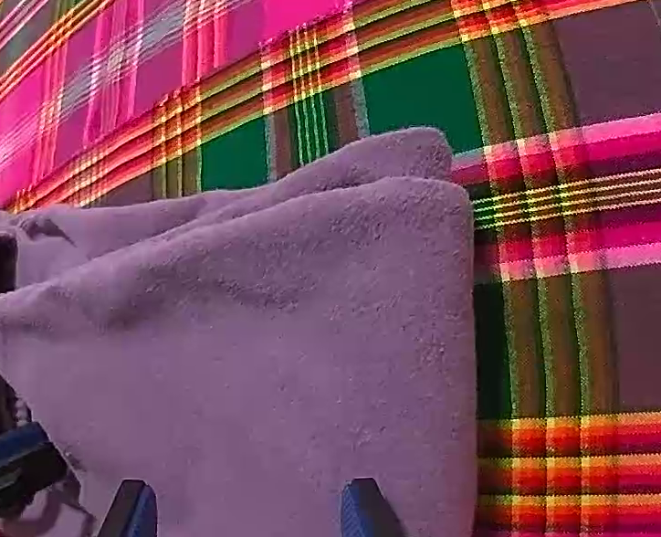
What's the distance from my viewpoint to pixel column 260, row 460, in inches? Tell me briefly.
Its depth is about 6.1 inches.

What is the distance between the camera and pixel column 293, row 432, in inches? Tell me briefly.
Its depth is about 5.9 inches.

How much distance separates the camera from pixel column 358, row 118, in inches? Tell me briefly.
About 7.3 inches from the camera.

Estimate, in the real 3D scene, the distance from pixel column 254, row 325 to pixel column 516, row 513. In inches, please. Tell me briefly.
Roughly 3.6 inches.

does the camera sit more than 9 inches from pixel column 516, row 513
no

